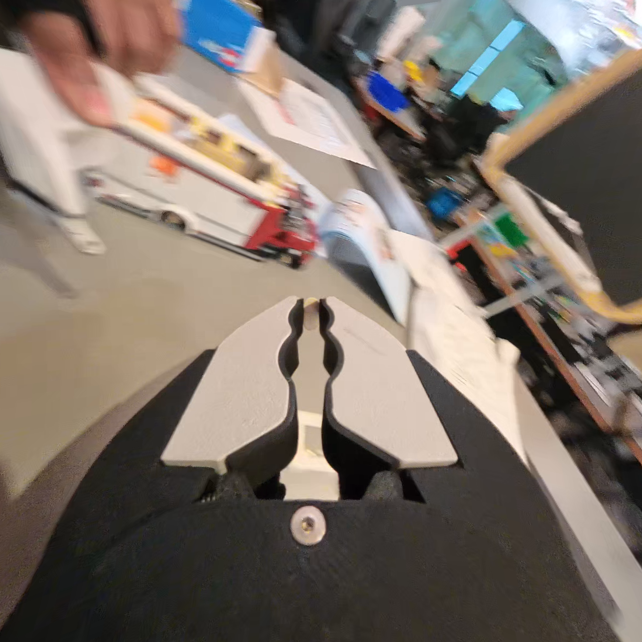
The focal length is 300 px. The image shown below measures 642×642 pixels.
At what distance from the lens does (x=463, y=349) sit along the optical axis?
42.8 centimetres

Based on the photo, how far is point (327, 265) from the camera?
352 millimetres

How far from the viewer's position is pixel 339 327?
0.107m

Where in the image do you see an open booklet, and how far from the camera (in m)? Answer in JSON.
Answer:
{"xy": [366, 234], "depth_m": 0.349}

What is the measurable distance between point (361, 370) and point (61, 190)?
0.467 feet

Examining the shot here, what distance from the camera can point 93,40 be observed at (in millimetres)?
124

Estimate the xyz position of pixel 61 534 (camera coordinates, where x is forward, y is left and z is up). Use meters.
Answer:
(0.051, 0.046, -0.038)

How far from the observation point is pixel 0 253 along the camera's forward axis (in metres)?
0.163

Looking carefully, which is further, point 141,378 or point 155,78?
point 155,78

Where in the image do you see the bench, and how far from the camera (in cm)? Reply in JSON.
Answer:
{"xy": [114, 311], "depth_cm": 18.4}

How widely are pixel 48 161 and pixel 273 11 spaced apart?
9.843ft

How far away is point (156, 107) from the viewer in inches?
8.58

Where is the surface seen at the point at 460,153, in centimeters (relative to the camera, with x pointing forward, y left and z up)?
(347.9, -160.9, 194.3)

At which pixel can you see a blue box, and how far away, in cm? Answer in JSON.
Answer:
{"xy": [213, 19], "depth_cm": 40.2}

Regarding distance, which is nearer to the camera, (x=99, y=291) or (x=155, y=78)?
(x=99, y=291)

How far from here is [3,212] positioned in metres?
0.173

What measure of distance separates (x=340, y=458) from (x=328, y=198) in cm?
42.8

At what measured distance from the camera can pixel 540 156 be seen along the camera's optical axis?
0.458 meters

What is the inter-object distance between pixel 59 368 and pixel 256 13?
21.16 inches

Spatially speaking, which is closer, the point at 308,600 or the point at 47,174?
the point at 308,600
